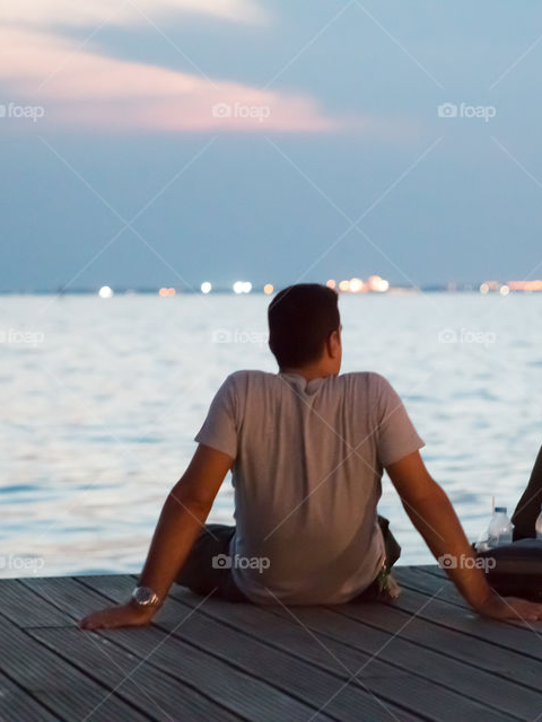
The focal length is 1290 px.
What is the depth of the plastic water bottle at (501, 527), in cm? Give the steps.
Edge pixels: (502, 506), (497, 547)
Physical size ≈ 16.2 cm
Apparent size = √((502 − 497)² + (547 − 506)²) = 41 px
Distance = focal length × physical size / apparent size = 1290 × 16.2 / 41 = 509.7 cm
